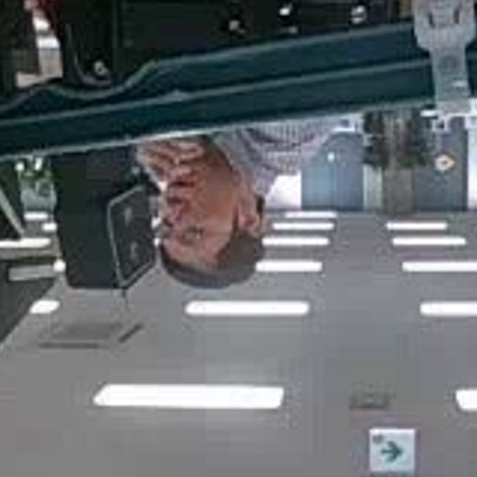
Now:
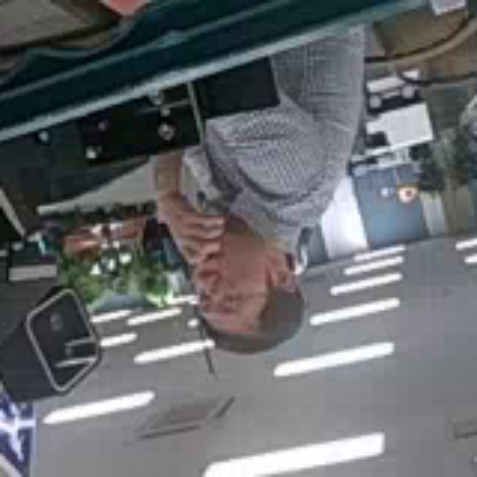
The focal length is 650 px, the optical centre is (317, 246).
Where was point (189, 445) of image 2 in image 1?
[87, 362]
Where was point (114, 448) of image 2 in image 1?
[8, 351]
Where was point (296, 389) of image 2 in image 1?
[204, 329]
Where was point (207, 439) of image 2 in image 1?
[107, 360]
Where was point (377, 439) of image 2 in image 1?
[276, 393]
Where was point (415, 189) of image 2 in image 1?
[360, 161]
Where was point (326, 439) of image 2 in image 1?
[226, 384]
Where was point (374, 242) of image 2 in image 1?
[307, 204]
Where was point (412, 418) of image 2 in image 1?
[315, 380]
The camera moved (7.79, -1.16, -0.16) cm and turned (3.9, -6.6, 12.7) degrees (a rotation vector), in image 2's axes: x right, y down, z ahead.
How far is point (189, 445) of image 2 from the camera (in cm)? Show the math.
Match in image 1: (87, 362)
Lens distortion: small
Corrected for the turn = (87, 362) rotated by (-3.9, 6.6, -12.7) degrees = (200, 443)
Shift in x = 200 − 189 = 11 px
Pixels from centre = 200 − 317 = -117 px
Depth = (focal length × move right − pixels from centre × move ahead) ÷ shift = (650 × 7.79 − (-117) × (-0.16)) ÷ 11 = (5063.5 − 18.72) ÷ 11 = 5044.78 ÷ 11 = 458.6 cm
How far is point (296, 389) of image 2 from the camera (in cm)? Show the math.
Match in image 1: (204, 329)
Lens distortion: small
Corrected for the turn = (204, 329) rotated by (-3.9, 6.6, -12.7) degrees = (304, 388)
Shift in x = 304 − 296 = 8 px, too small to triangulate
Estimated depth ≈ 490.4 cm
